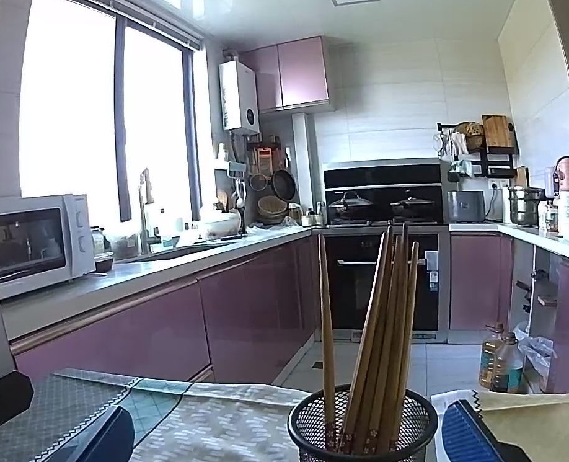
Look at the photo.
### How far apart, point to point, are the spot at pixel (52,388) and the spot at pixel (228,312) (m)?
0.99 metres

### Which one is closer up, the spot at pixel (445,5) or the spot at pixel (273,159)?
the spot at pixel (445,5)

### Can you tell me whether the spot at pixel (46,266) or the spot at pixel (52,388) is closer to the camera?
the spot at pixel (52,388)

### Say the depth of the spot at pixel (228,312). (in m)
1.43 metres

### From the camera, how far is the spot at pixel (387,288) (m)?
0.26 metres

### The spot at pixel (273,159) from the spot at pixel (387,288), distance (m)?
2.82 metres

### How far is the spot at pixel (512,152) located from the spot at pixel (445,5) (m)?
1.19 metres

